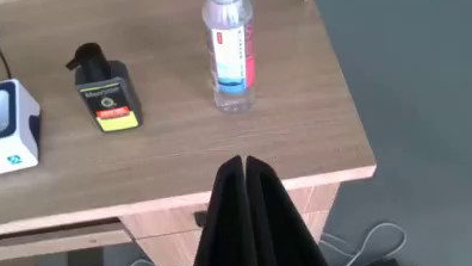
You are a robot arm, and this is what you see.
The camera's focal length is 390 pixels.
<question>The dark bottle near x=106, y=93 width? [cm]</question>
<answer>6.7 centimeters</answer>
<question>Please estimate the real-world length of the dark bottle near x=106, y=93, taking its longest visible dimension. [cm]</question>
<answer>12.9 centimeters</answer>
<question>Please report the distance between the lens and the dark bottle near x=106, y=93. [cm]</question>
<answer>48.8 centimeters</answer>
